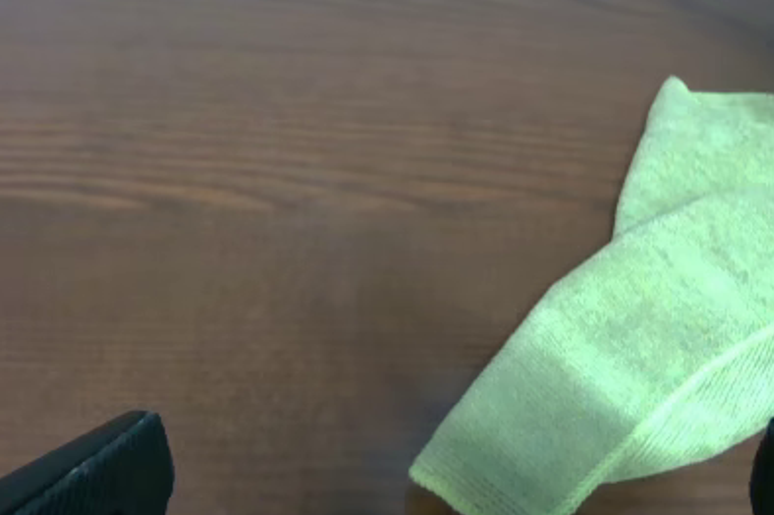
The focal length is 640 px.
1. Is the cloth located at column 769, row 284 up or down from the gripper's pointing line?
down
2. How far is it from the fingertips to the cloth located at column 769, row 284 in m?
0.264
